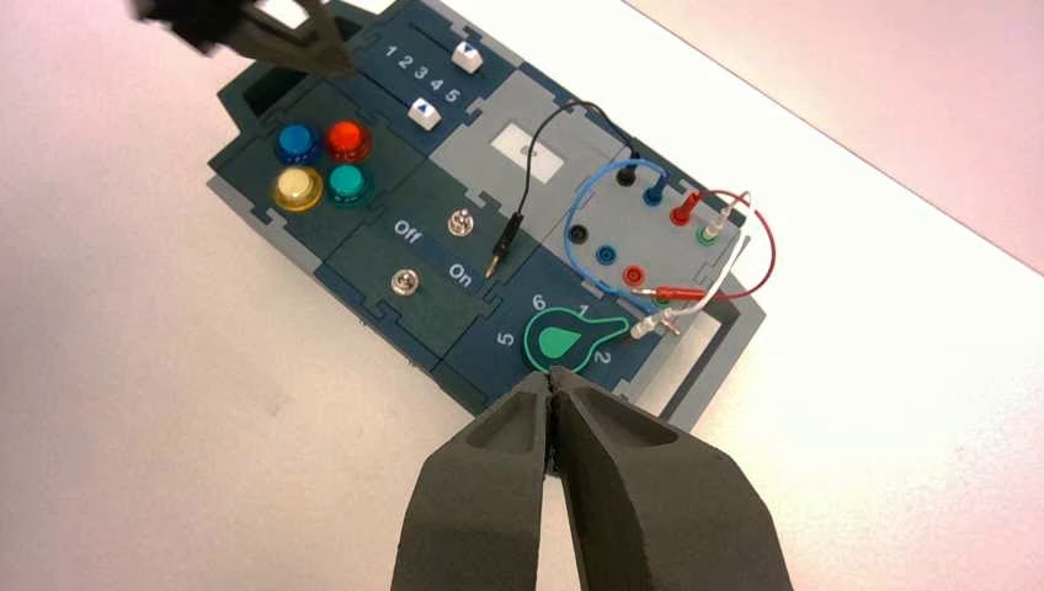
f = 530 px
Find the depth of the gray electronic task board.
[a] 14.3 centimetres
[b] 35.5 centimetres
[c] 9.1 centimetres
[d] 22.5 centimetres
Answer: [b] 35.5 centimetres
